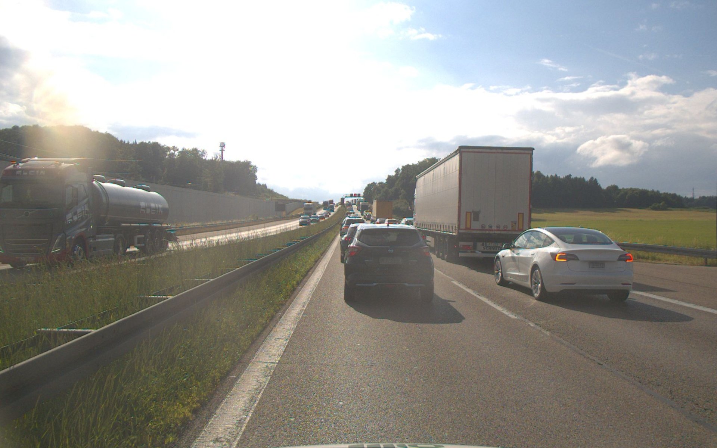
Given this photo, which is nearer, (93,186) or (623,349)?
(623,349)

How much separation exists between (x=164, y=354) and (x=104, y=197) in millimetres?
21445

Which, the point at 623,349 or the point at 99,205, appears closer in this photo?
the point at 623,349

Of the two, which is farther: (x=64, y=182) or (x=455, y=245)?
(x=64, y=182)

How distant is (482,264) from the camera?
2167cm

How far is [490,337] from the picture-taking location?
8.16 m

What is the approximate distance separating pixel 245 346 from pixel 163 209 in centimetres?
2743

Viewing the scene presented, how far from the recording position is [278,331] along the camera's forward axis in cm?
843

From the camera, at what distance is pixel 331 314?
9.90 meters

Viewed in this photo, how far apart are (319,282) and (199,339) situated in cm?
953

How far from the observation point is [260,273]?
11617 millimetres

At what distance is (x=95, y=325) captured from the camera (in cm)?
477

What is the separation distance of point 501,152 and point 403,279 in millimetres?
11075

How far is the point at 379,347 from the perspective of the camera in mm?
7468

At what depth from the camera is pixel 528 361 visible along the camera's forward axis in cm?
668

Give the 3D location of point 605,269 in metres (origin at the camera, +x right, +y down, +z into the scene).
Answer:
(4.57, 0.89, 11.44)

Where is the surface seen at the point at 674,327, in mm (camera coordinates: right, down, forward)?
(4667, 1532, 9084)

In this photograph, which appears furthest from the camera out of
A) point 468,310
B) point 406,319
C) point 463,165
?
point 463,165

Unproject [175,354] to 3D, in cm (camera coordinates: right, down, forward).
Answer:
(-168, 114, 538)

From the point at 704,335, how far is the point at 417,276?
4.66 m

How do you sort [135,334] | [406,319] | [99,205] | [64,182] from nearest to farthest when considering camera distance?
1. [135,334]
2. [406,319]
3. [64,182]
4. [99,205]

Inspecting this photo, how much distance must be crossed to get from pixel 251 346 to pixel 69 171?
60.6 ft

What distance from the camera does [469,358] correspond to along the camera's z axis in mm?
6860
